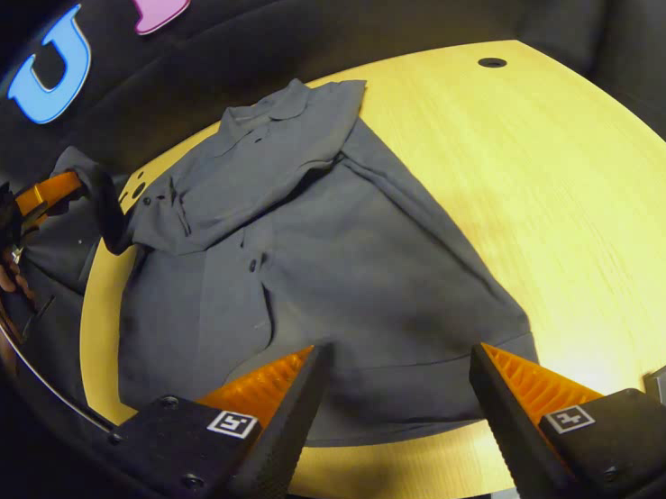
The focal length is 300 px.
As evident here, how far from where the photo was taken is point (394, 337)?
211 millimetres

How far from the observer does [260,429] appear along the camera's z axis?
0.248ft

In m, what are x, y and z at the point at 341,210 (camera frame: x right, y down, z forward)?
(0.008, -0.046, 0.301)

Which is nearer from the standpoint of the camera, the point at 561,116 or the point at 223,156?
the point at 561,116

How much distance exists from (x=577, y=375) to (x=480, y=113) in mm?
361

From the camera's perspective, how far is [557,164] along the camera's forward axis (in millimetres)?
224

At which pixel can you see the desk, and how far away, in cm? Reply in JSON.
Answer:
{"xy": [604, 195], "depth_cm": 18.4}

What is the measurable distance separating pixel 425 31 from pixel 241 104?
42.7 cm

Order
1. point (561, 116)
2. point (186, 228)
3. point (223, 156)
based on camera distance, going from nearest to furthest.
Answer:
point (561, 116), point (186, 228), point (223, 156)

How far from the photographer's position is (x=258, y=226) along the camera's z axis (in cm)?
33.0

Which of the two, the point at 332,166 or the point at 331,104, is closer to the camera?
the point at 332,166

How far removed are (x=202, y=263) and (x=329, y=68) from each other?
482 mm

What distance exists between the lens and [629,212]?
0.534ft

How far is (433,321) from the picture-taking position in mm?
206

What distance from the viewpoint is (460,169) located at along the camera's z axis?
0.274m

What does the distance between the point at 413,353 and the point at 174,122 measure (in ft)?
2.286

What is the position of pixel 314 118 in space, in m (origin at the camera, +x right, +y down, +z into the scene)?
(-0.038, -0.231, 0.412)

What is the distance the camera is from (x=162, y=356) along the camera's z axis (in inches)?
11.67
